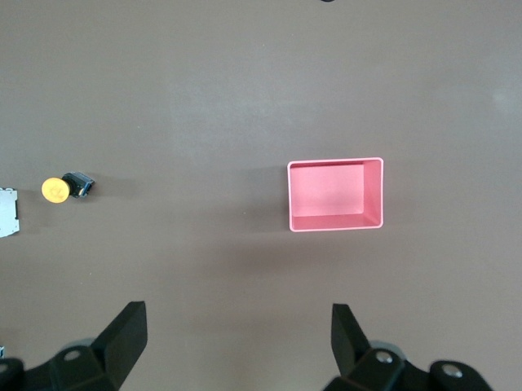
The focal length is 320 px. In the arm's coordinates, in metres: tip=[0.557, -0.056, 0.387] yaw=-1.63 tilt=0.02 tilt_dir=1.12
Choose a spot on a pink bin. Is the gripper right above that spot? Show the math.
Pink bin: pixel (334, 195)
Spot straight below the gripper: (258, 206)
Error right in the picture ≈ 0.133 m
Error up in the picture ≈ 0.018 m
Picture right, in the arm's axes = (cos(yaw), sin(yaw)) = (cos(-1.63), sin(-1.63)) = (-0.059, -0.998)
Picture up, in the arm's axes = (-sin(yaw), cos(yaw)) = (0.998, -0.059)
Move = error right · picture right + error up · picture up = 0.133 · (-0.059, -0.998) + 0.018 · (0.998, -0.059) = (0.010, -0.134) m
Goal = tip + move = (0.557, -0.056) + (0.010, -0.134) = (0.567, -0.190) m
Distance to move = √(0.010² + (-0.134)²) = 0.134 m
Lined up (within 0.02 m)? 0.134 ≥ 0.02, so no
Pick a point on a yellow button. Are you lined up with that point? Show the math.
Yellow button: pixel (55, 187)
Spot straight below the gripper: (258, 206)
Error right in the picture ≈ -0.304 m
Error up in the picture ≈ 0.044 m
Picture right, in the arm's axes = (cos(yaw), sin(yaw)) = (cos(-1.63), sin(-1.63)) = (-0.059, -0.998)
Picture up, in the arm's axes = (-sin(yaw), cos(yaw)) = (0.998, -0.059)
Move = error right · picture right + error up · picture up = -0.304 · (-0.059, -0.998) + 0.044 · (0.998, -0.059) = (0.062, 0.301) m
Goal = tip + move = (0.557, -0.056) + (0.062, 0.301) = (0.619, 0.245) m
Distance to move = √(0.062² + 0.301²) = 0.307 m
Lined up (within 0.02 m)? 0.307 ≥ 0.02, so no
